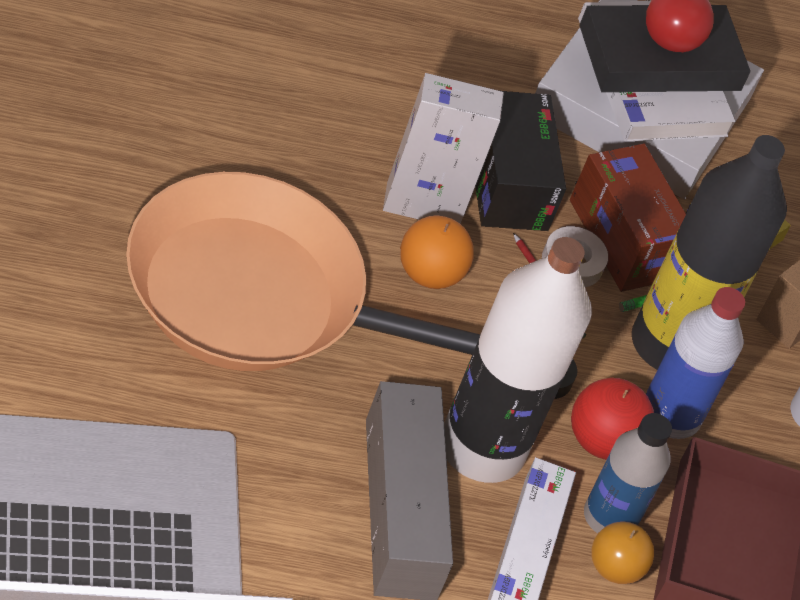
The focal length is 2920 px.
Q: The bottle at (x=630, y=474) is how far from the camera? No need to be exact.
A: Relative to the camera, the bottle at (x=630, y=474) sits at a depth of 9 ft.
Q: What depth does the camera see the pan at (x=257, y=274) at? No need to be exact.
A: The distance from the camera to the pan at (x=257, y=274) comes out to 10 ft.
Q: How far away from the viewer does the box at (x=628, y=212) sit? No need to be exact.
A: The box at (x=628, y=212) has a depth from the camera of 10 ft.
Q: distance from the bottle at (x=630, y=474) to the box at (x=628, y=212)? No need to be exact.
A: Measured in 3D, the distance from the bottle at (x=630, y=474) to the box at (x=628, y=212) is 1 ft.
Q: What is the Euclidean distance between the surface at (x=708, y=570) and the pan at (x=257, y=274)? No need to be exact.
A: The direct distance between the surface at (x=708, y=570) and the pan at (x=257, y=274) works out to 2 ft.
